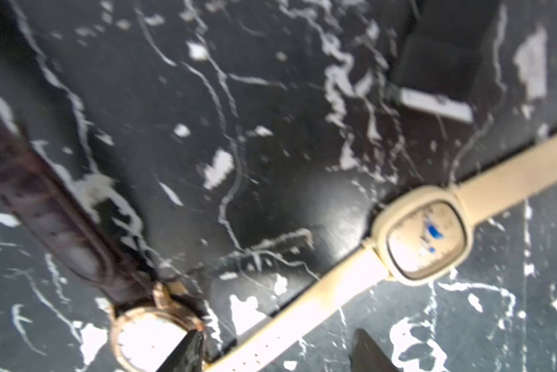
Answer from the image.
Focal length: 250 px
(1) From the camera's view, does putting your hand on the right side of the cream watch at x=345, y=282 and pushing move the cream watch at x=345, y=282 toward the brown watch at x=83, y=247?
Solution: yes
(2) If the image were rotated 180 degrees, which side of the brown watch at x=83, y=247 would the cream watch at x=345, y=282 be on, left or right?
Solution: left
